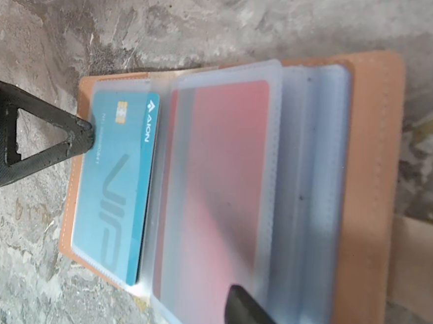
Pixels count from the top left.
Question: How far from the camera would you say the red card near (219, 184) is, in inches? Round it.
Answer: The depth is 5 in.

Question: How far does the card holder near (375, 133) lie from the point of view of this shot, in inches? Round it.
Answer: The camera is 5 in from the card holder near (375, 133).

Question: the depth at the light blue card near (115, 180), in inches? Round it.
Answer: I'd estimate 7 in.

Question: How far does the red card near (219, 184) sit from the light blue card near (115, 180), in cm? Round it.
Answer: Around 6 cm.

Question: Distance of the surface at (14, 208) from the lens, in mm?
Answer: Looks like 248 mm.

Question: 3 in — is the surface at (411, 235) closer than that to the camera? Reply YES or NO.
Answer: NO

